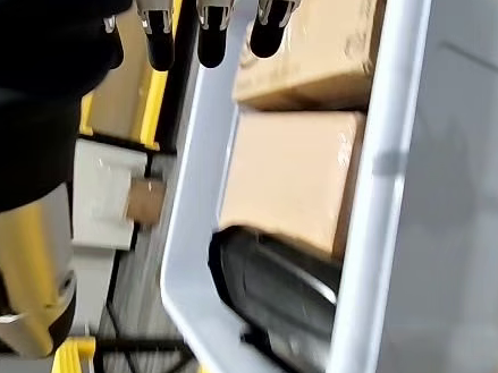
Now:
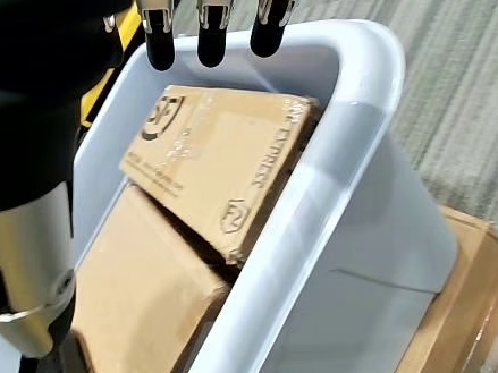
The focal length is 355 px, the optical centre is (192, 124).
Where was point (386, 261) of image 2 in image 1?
[481, 46]
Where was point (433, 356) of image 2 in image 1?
out of view
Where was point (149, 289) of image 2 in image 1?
[297, 158]
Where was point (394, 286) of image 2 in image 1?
[496, 69]
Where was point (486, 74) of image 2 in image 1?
out of view
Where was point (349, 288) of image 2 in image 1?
[461, 65]
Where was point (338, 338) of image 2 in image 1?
[466, 110]
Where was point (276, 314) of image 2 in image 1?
[417, 33]
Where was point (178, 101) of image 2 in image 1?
hidden
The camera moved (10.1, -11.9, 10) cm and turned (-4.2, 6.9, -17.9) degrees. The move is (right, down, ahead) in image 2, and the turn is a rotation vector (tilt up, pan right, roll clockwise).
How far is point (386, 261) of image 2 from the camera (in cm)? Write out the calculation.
Same point in image 1: (481, 46)
Lens distortion: small
Corrected for the turn = (481, 46) rotated by (4.2, -6.9, 17.9) degrees = (431, 107)
Shift in y = 107 − 261 = -154 px
Pixels from centre = 107 − 124 = -17 px
Depth = (focal length × move down − pixels from centre × move ahead) / shift = (355 × (-11.9) − (-17) × 10) / (-154) = (-4224.5 − (-170)) / (-154) = -4054.5 / (-154) = 26.3 cm
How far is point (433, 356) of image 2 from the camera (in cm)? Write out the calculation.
Same point in image 1: out of view, so can't triangulate
Depth by eye ≈ 32.4 cm
